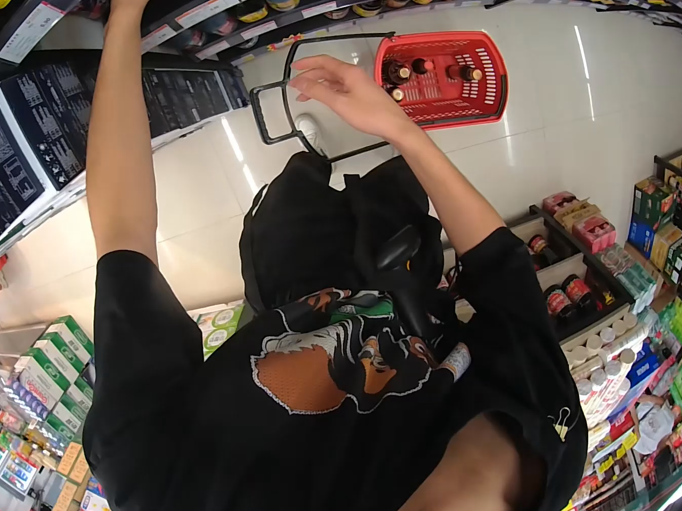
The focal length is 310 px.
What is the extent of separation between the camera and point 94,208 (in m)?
0.230

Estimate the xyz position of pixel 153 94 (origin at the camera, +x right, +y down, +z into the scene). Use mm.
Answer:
(-379, -338, 498)

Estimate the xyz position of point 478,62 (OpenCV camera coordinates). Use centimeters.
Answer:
(53.0, -66.6, 88.5)

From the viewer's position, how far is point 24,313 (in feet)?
5.076

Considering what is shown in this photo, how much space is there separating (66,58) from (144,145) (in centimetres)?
23.8

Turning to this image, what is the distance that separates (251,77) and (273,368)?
119.5 cm

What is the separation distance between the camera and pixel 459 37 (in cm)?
77.2

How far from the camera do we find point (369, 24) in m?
0.941

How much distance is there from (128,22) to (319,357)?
1.240 ft

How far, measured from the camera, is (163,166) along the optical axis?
4.270 ft

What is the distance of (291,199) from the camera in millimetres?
586

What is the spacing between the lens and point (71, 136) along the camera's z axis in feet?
0.843

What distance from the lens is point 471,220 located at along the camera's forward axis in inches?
13.49

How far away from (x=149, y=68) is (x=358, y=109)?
519 mm

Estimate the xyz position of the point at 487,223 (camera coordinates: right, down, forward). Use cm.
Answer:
(17.8, -3.4, 34.3)

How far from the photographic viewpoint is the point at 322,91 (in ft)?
1.042
